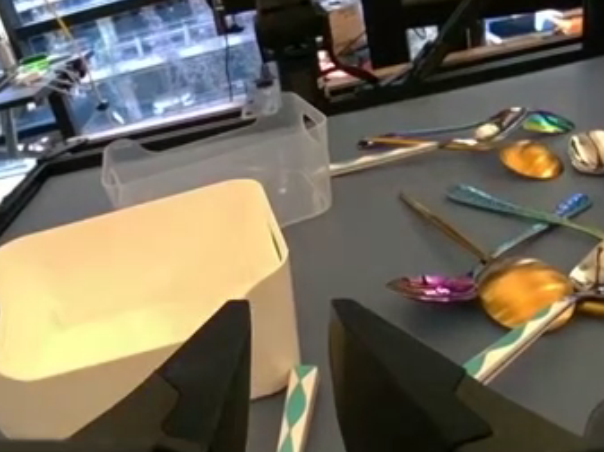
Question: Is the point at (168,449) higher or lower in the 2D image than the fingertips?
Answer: The point at (168,449) is lower in the 2D image.

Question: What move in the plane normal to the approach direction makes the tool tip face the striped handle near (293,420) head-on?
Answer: That's 20 mm right and 140 mm down.

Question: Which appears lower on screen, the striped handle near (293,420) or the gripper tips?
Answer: In the image, the striped handle near (293,420) appears lower than the gripper tips.

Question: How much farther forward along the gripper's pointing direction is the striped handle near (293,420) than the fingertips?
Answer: 146 mm.

